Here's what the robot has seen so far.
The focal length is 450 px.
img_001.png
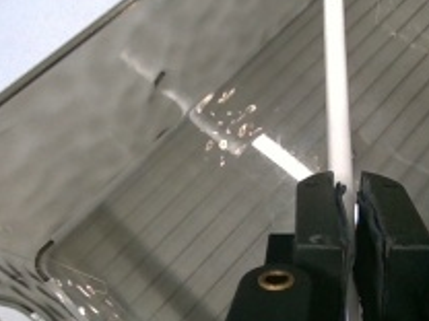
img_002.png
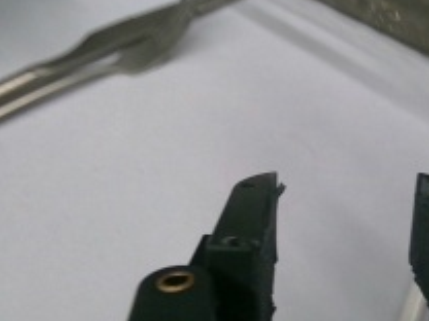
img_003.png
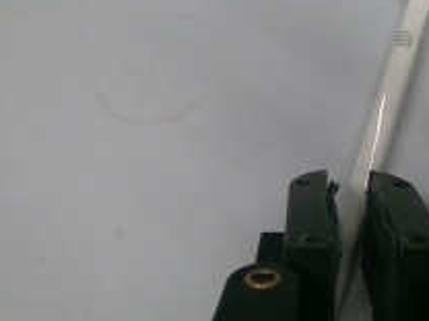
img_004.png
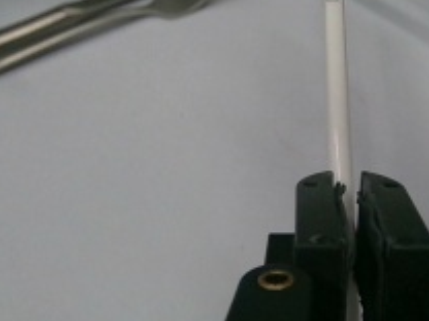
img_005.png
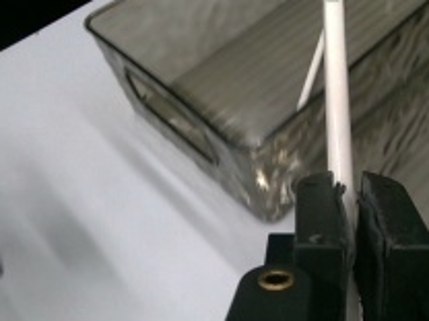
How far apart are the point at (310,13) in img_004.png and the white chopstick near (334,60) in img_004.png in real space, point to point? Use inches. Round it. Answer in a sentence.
Taking depth into account, the point at (310,13) in img_004.png and the white chopstick near (334,60) in img_004.png are 4 inches apart.
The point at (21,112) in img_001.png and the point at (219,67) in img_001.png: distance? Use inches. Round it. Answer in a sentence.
The actual distance between the point at (21,112) in img_001.png and the point at (219,67) in img_001.png is close to 4 inches.
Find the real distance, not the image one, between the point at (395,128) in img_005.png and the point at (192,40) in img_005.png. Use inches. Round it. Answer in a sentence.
The point at (395,128) in img_005.png and the point at (192,40) in img_005.png sit about 7 inches from each other.
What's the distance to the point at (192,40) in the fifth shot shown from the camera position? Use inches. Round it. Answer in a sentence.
By my estimate, the point at (192,40) in the fifth shot shown is 14 inches from the camera.
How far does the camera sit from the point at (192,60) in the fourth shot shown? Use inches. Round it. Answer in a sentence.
The z-distance from the camera to the point at (192,60) in the fourth shot shown is 9 inches.
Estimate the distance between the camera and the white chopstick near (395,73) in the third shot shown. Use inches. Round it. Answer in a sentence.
The image puts the white chopstick near (395,73) in the third shot shown at a depth of 5 inches.
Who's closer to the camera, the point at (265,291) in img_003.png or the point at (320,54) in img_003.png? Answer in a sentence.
Between the point at (265,291) in img_003.png and the point at (320,54) in img_003.png, the one closer to the camera is the point at (265,291) in img_003.png.
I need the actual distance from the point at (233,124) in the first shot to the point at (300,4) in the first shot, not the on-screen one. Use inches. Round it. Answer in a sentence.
Taking depth into account, the point at (233,124) in the first shot and the point at (300,4) in the first shot are 3 inches apart.
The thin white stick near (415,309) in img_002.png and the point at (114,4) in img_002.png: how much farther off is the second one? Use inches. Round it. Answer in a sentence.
The point at (114,4) in img_002.png is farther from the camera than the thin white stick near (415,309) in img_002.png by 6 inches.
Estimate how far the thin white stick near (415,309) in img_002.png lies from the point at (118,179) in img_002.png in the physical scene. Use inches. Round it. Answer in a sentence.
The vector from the point at (118,179) in img_002.png to the thin white stick near (415,309) in img_002.png has a length of 5 inches.
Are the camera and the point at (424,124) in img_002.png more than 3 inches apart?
Yes
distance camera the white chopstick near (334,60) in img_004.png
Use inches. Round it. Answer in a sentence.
By my estimate, the white chopstick near (334,60) in img_004.png is 5 inches from the camera.
